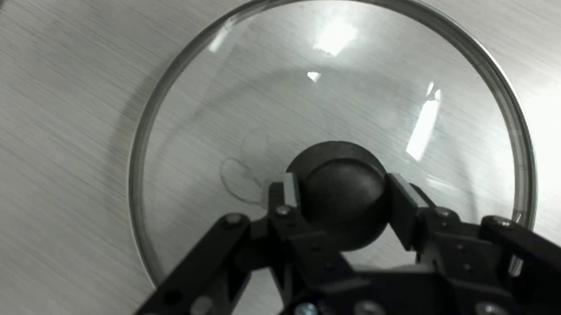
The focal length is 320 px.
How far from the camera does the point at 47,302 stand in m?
0.229

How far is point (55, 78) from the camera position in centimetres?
25.3

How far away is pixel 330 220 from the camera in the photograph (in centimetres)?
14.8

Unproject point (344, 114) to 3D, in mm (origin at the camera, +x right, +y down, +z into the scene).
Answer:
(47, -33, 241)

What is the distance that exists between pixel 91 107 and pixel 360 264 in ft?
0.768

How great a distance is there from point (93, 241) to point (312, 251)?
20.4 cm

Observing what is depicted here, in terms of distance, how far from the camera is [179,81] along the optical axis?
0.243 m

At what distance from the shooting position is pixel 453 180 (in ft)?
0.749

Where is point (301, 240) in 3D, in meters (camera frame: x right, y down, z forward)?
(0.006, 0.026, 0.101)

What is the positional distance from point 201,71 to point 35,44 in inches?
5.47

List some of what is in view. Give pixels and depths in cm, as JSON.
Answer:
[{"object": "knob", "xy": [342, 175], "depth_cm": 15.1}]

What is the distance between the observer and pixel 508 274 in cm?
11.8

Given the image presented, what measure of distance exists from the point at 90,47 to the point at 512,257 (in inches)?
11.80

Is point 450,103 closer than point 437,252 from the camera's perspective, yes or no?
No

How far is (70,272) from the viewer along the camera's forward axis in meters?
0.232

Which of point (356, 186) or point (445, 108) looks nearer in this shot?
point (356, 186)

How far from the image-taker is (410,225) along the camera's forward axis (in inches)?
5.34

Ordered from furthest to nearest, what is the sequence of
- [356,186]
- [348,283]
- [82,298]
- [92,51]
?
[92,51] > [82,298] > [356,186] > [348,283]
